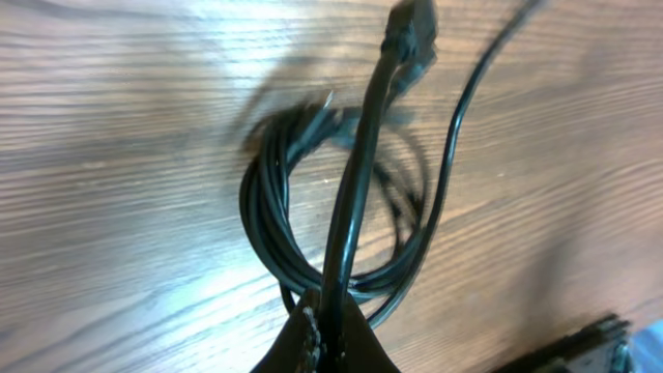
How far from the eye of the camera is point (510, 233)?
0.310 m

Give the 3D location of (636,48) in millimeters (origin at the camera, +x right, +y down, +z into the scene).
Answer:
(276, -126, 303)

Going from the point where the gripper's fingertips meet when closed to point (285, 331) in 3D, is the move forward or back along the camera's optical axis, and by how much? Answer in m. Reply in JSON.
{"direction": "back", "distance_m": 0.027}

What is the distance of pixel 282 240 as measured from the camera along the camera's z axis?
0.200 meters

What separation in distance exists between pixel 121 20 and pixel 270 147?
9.4cm

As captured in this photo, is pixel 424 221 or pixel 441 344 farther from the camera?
pixel 441 344

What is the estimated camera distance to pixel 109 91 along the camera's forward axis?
16.6 centimetres

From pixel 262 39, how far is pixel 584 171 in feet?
1.065

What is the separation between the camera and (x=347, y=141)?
0.221 metres

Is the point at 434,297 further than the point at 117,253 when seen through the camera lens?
Yes

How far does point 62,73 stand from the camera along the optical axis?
6.21 inches

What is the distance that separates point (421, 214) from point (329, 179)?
85 mm

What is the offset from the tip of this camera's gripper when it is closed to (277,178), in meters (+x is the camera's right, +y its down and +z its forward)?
(-0.032, -0.039, 0.104)

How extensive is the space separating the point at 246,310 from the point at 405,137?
0.163m

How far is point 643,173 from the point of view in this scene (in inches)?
14.36

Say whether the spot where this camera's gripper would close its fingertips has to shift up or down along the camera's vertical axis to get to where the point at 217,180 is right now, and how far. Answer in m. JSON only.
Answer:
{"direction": "up", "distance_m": 0.038}

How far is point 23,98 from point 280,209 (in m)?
0.133

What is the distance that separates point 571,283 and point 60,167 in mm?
469

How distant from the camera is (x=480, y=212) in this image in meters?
0.288

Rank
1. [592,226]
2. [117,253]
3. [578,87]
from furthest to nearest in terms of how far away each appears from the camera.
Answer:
[592,226]
[578,87]
[117,253]

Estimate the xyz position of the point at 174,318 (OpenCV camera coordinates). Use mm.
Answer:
(-101, 84, 213)

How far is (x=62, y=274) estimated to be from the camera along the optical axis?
0.182m

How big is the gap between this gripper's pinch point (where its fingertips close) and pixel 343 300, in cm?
1.4

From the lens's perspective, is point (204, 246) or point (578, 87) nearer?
point (204, 246)

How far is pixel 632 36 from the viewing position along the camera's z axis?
29.6cm

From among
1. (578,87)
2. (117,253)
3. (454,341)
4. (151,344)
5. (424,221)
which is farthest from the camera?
(454,341)

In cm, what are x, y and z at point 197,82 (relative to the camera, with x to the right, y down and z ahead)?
(-7.3, -5.6, 18.0)
